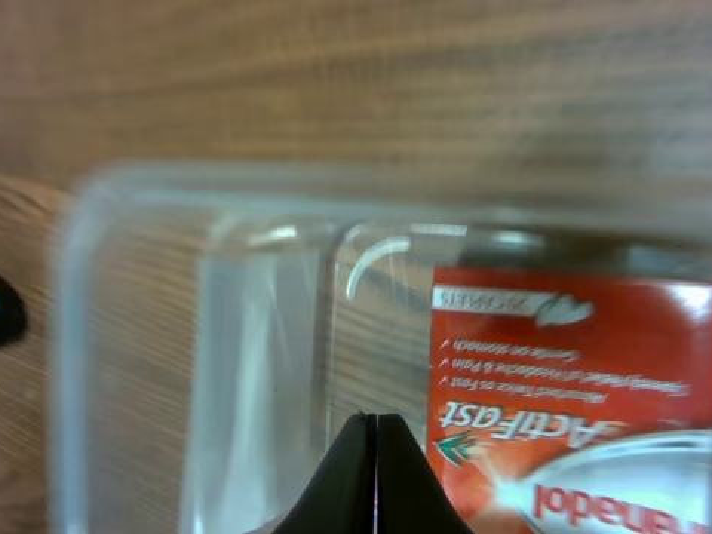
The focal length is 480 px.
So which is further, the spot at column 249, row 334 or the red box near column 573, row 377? the spot at column 249, row 334
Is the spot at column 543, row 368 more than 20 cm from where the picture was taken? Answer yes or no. no
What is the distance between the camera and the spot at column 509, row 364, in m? 0.126 m
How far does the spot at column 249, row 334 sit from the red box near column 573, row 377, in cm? 13.1 cm
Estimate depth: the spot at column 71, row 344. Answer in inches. 9.9 in
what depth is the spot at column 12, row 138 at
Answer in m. 0.258 m
